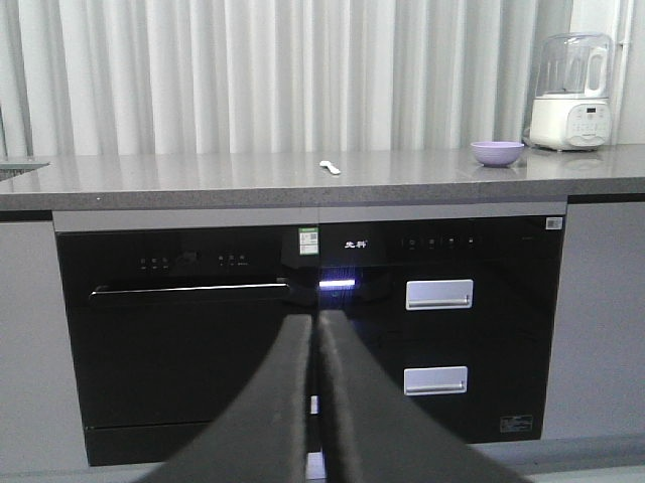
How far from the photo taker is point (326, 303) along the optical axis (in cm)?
119.6

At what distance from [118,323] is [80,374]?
0.533ft

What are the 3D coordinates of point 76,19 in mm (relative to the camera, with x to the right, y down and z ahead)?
(-754, -641, 1608)

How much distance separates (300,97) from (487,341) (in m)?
0.98

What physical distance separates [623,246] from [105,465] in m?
1.37

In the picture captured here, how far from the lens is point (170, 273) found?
114.6cm

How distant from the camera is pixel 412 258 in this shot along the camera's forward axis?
1.18m

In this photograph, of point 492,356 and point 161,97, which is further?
point 161,97

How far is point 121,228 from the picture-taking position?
3.640 feet

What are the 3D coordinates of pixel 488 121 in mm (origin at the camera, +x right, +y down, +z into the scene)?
(612, -343, 1744)

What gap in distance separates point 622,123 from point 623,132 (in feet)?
0.10

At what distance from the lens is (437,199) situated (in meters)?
1.14

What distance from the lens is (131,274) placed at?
1.14m

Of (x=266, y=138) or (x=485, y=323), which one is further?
(x=266, y=138)

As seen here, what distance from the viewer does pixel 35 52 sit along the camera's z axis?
5.299 ft

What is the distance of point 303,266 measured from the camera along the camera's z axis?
1.17 m

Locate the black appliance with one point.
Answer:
[201,342]

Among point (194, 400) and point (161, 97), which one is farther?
point (161, 97)
